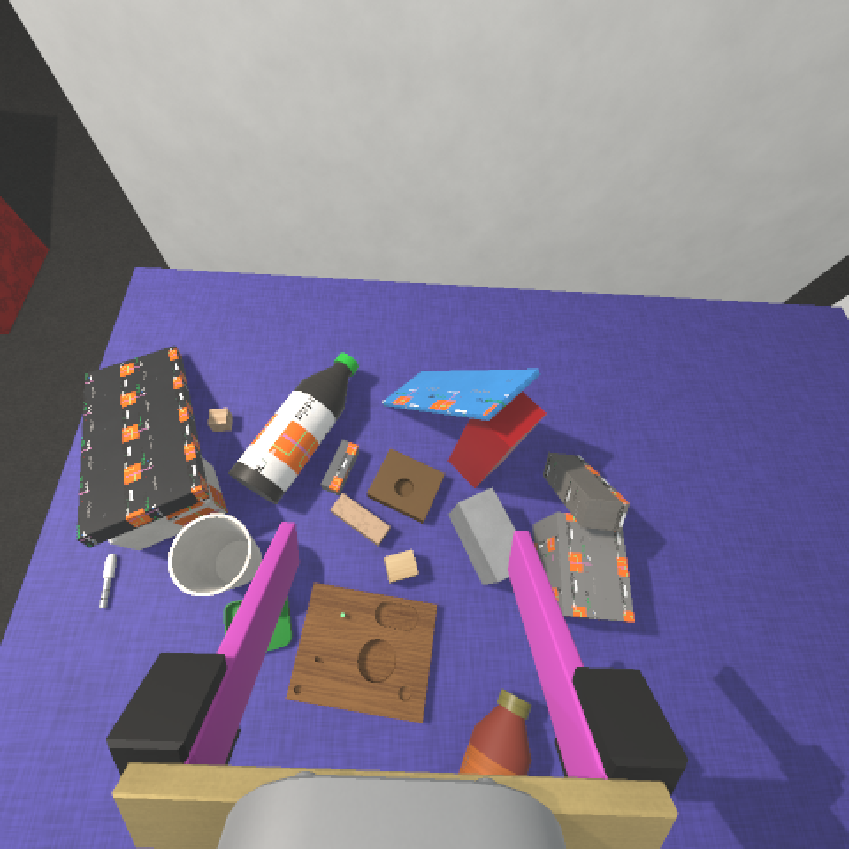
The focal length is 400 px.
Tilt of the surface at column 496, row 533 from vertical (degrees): 90
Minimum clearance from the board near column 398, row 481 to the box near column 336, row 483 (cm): 3.1
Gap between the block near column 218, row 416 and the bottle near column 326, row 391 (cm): 5.0
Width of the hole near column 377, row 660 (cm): 3.9
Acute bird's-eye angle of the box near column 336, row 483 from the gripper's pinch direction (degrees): 71
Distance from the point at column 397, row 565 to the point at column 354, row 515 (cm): 7.3
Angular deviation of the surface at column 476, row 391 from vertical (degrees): 38
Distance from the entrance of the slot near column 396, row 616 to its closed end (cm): 0.8
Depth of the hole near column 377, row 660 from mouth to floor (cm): 1.2
